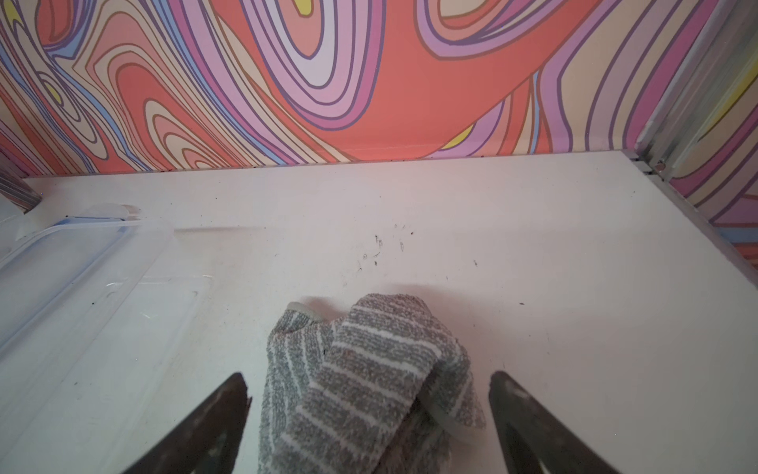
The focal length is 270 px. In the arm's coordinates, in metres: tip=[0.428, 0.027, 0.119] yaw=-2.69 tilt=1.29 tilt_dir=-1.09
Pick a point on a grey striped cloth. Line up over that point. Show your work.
Grey striped cloth: at (369, 395)
Where the gripper would land: (377, 426)
Error right in the image ≈ -0.004 m
Error up in the image ≈ 0.012 m
Image right, in the arm's axes = (cos(yaw), sin(yaw)) = (cos(-2.69), sin(-2.69)) = (-0.900, -0.436)
Image up, in the arm's axes = (-sin(yaw), cos(yaw)) = (0.436, -0.900)
Move = error right · image right + error up · image up = -0.004 · (-0.900, -0.436) + 0.012 · (0.436, -0.900) = (0.009, -0.009) m
Target = tip + move = (0.428, 0.027) + (0.009, -0.009) = (0.437, 0.018) m
Distance to move = √(0.009² + (-0.009)²) = 0.013 m
Lined up already (within 0.02 m)? 0.013 < 0.02, so yes
